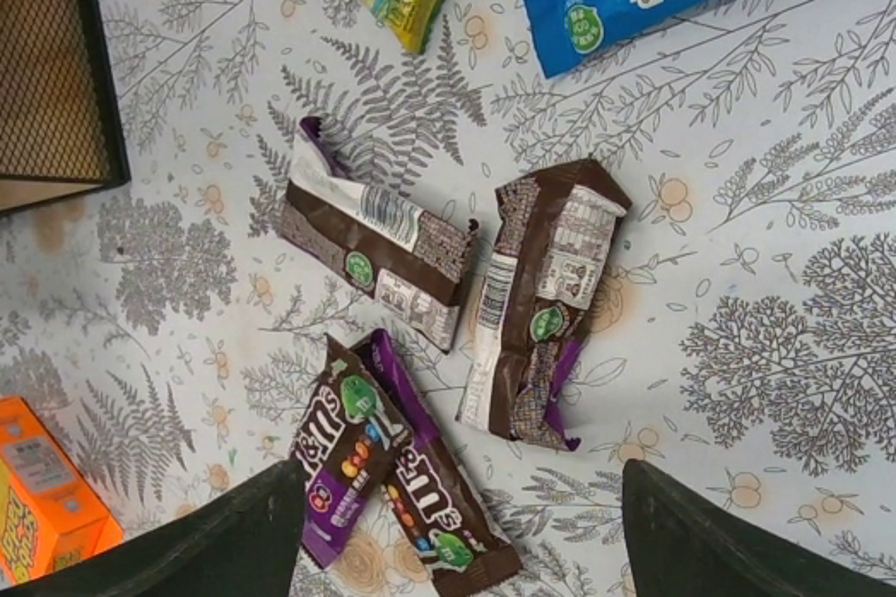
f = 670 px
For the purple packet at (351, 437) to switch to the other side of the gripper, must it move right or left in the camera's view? right
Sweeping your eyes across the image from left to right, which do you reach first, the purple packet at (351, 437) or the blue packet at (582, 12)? the purple packet
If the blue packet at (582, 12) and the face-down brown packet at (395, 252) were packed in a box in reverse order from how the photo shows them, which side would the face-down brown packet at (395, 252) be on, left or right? right
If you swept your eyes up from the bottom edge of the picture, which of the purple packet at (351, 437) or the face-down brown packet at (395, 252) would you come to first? the purple packet
